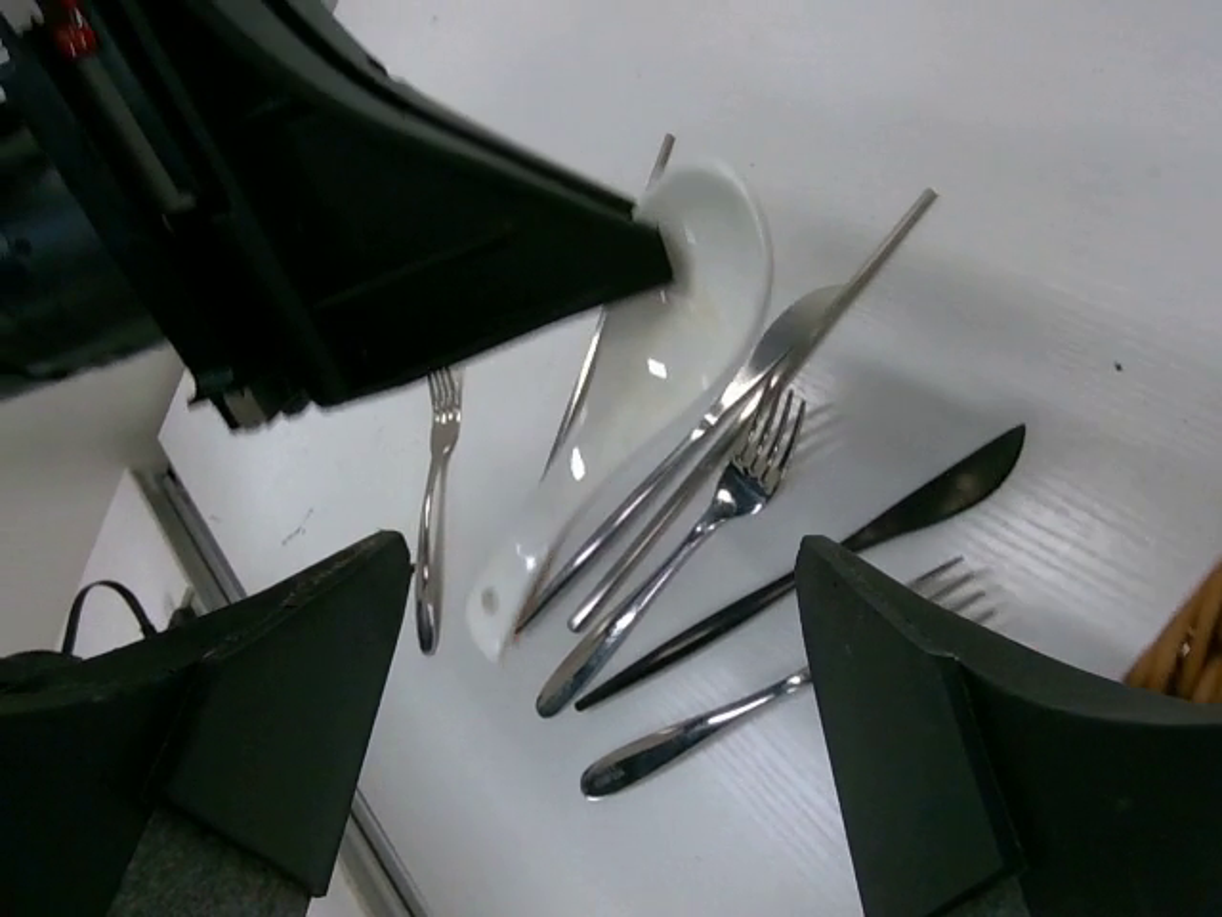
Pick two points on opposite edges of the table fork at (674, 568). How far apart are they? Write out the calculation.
Actual size: about 16.5 cm
Endpoints: (572, 698), (804, 405)
Size in pixels = sqrt((804 - 572)^2 + (698 - 405)^2) = 374 px
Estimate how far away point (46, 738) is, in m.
0.058
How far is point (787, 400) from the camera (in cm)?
29.8
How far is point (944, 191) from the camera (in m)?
0.275
